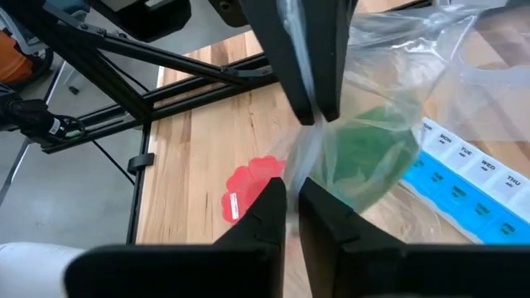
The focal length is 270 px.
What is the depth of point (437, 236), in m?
0.316
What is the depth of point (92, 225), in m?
1.531
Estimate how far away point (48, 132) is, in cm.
59.3
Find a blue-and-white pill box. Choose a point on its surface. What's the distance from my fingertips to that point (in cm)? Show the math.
Where the fingertips would meet: pixel (289, 194), depth ≈ 10.9 cm
Blue-and-white pill box: pixel (464, 182), depth ≈ 30.7 cm
Ahead = object depth - fingertip depth = 30.7 - 10.9 = 19.8 cm
Right of the fingertips ≈ 22.1 cm
Down from the fingertips ≈ 2.1 cm
Distance = √(ahead² + right² + down²) = √(19.8² + 22.1² + 2.1²) = 29.7 cm
